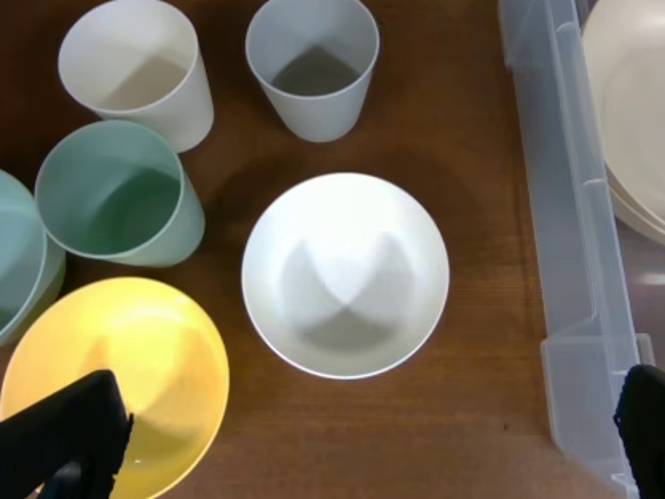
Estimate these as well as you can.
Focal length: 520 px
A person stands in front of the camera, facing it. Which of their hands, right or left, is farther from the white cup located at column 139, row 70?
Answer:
left
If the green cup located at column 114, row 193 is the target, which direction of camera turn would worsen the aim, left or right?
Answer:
right
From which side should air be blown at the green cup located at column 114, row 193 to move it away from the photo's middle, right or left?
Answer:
right
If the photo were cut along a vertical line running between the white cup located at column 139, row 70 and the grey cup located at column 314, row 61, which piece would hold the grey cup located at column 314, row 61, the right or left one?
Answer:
right
